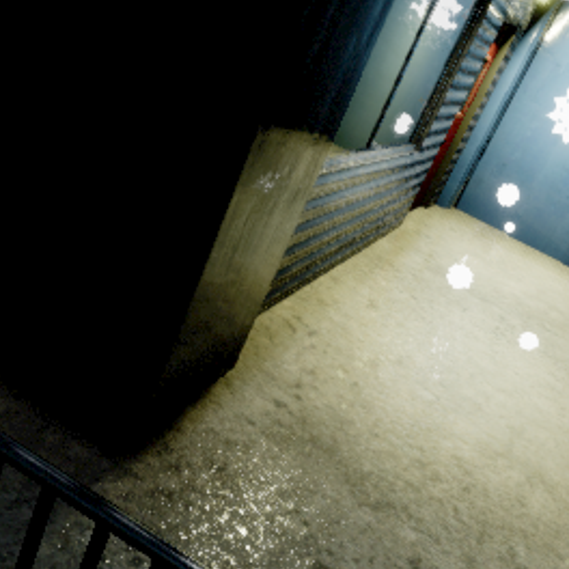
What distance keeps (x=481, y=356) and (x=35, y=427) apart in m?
3.62

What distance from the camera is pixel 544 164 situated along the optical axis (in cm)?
985

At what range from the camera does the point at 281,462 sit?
3160 mm

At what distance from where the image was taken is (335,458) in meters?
3.35

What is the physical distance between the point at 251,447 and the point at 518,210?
26.5 ft

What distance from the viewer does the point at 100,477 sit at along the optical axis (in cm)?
265

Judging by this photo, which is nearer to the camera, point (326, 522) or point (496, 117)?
point (326, 522)

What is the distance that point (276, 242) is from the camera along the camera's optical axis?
3231 mm

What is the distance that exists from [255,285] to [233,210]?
30.4 inches

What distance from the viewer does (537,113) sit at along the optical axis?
31.9 ft

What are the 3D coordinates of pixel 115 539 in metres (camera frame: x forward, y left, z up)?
(2.41, 0.58, -0.89)

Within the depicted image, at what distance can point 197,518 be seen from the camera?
2.65 metres

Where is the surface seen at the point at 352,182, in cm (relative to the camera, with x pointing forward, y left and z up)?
(487, -49, 72)

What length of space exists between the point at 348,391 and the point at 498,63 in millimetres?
6221

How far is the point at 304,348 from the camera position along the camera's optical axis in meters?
4.29

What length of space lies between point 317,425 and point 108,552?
4.71ft

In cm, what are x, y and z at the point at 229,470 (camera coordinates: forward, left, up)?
(297, 23, -81)

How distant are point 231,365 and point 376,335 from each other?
159cm

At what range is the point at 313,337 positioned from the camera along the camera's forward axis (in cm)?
447
